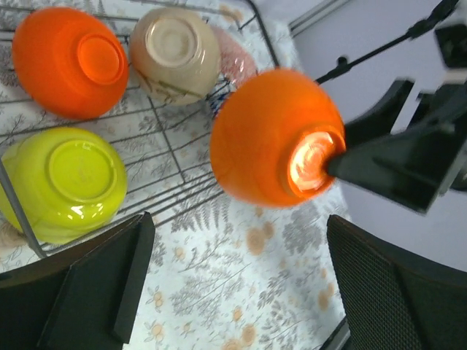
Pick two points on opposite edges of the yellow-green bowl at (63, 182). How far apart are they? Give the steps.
Actual span: about 9.7 cm
Opposite edges: (47, 129), (92, 230)
Apparent span = sqrt((92 - 47)^2 + (230 - 129)^2) = 111 px
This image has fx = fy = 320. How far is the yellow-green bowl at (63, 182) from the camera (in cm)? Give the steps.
Depth = focal length * actual span / apparent span = 320 * 9.7 / 111 = 28.0 cm
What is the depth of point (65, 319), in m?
0.076
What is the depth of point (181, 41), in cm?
34.6
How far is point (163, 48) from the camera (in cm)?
34.3
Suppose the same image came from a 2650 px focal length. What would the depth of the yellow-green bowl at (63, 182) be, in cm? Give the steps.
Depth = focal length * actual span / apparent span = 2650 * 9.7 / 111 = 231.6 cm
